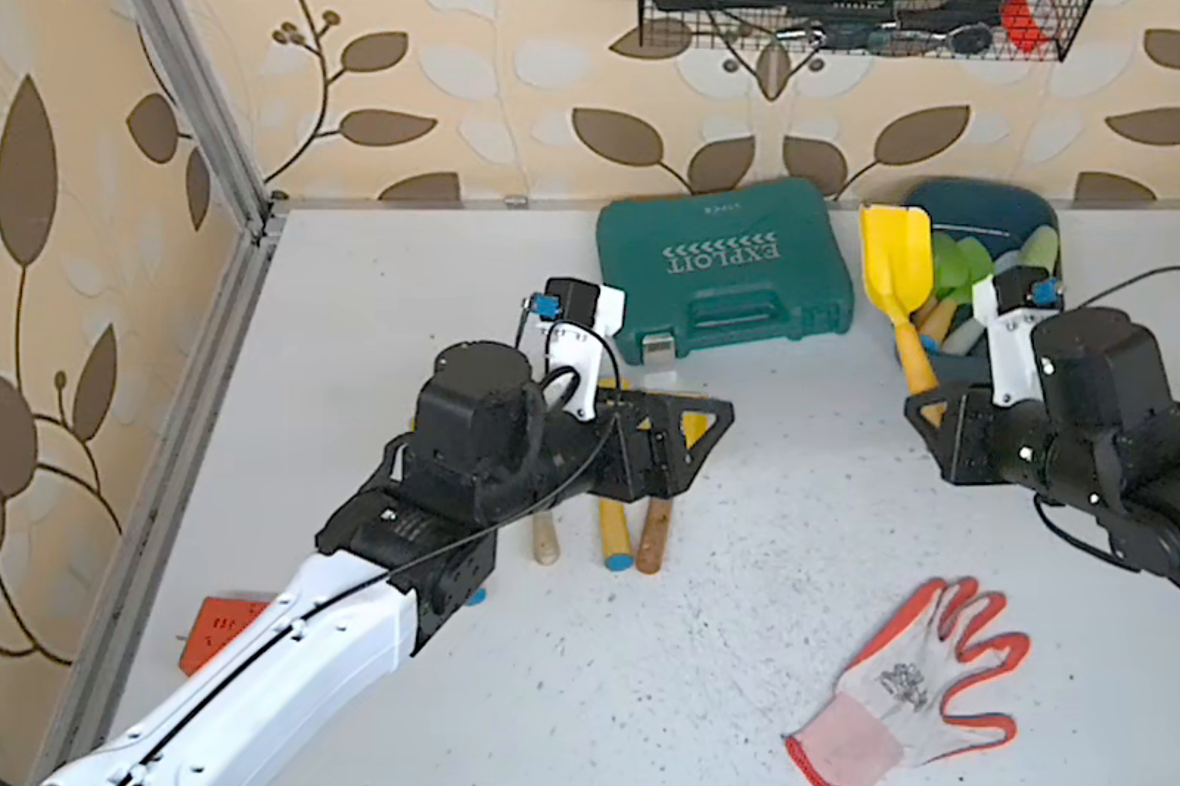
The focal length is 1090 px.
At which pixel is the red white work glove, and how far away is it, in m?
(885, 714), 0.861 m
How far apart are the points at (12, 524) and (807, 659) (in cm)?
64.7
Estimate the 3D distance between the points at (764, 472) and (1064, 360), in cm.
44.6
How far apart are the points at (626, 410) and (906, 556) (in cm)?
38.7
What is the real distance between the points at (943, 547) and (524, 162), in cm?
62.1
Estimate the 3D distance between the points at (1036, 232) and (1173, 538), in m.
0.624
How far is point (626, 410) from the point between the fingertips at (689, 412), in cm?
10.7
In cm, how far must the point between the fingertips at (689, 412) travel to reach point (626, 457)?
11.1
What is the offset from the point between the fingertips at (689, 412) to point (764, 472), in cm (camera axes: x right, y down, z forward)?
6.8, 7.7, 22.4
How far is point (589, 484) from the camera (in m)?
0.706
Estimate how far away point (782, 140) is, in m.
1.197
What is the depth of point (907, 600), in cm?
92.9
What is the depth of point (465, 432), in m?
0.604
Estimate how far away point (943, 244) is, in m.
1.194
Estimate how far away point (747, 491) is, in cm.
100.5
